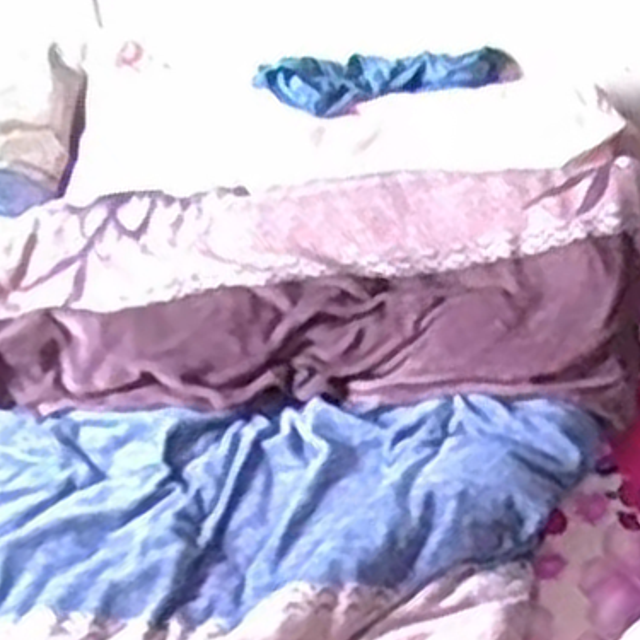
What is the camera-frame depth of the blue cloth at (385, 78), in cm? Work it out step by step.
Edge pixels: (256, 88), (520, 75)
Real size across the view ≈ 33.0 cm
Size in the image = √((520 - 256)² + (88 - 75)²) = 264 px
Focal length ≈ 1290 px
Depth = focal length · real size / size in the image = 1290 · 33.0 / 264 = 161.2 cm
